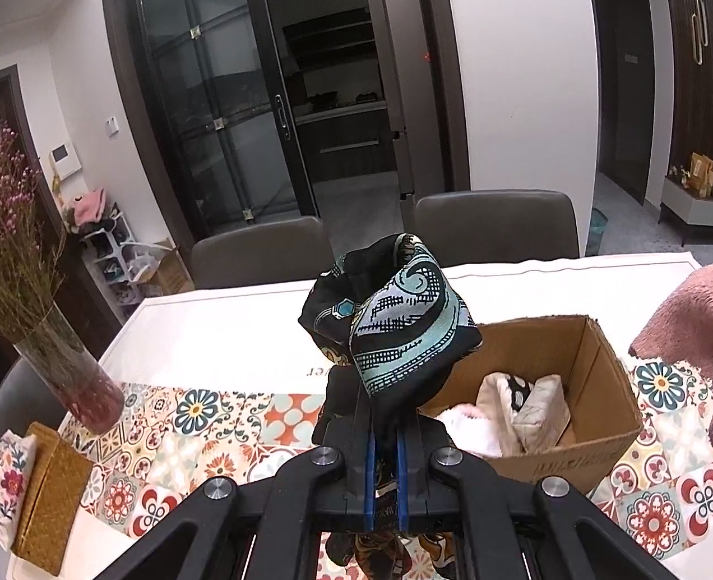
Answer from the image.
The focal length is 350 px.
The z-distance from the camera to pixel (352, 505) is 6.4 cm.
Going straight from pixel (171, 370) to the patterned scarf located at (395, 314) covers 65.5 cm.
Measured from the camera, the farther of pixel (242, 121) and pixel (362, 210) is pixel (362, 210).
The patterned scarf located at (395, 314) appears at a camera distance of 9.6 cm.
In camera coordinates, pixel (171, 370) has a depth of 60.6 cm.
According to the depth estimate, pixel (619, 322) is 45.8 cm from the camera.
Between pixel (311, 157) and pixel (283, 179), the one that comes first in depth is pixel (283, 179).
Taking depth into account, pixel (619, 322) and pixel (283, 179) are 153.7 cm apart.
